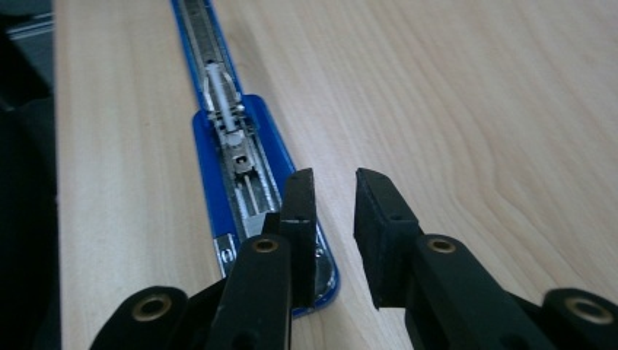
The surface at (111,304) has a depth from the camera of 16.6 centimetres.
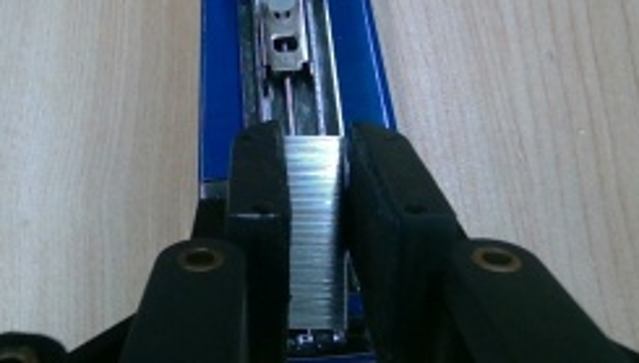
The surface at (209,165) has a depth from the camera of 15.3 centimetres.
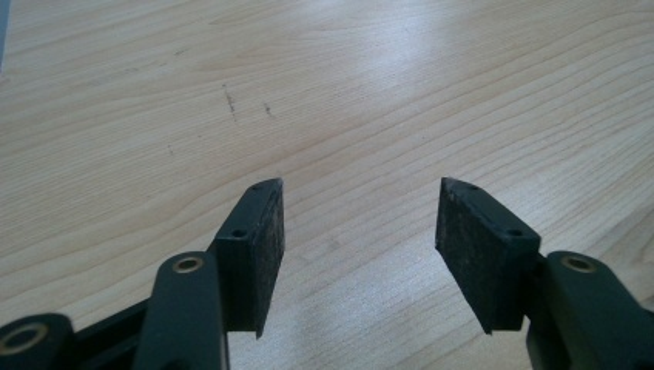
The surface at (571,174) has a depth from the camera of 17.1 centimetres.
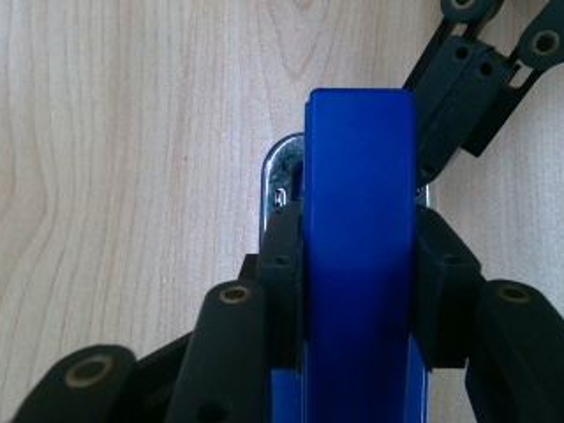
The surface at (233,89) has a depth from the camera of 14.8 centimetres.
